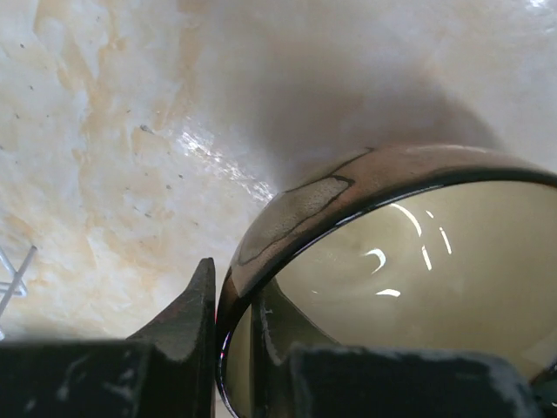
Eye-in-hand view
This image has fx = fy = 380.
What is the range offset of the surface at [9, 314] behind the surface at [9, 96] in mm? Approximately 119 mm.
Order the surface at [473, 218] and the surface at [469, 35] by distance to the camera: which is closest? Pretty sure it's the surface at [469, 35].
What is the direct line distance between the surface at [473, 218] and the surface at [199, 192] in mm? ~125 mm
Please tell me the depth of the surface at [199, 192] as seen from the camera. I need it in mm. I'd say 185 mm.
How much farther from the camera is the surface at [54, 306] than the surface at [36, 136] in mm? My estimate is 91 mm.
Can you estimate how far the surface at [36, 136] is from the surface at [54, 306] in mm? I'd say 150 mm.
What's the straight distance from the surface at [469, 35] over to the surface at [9, 314] in mm? approx 346 mm
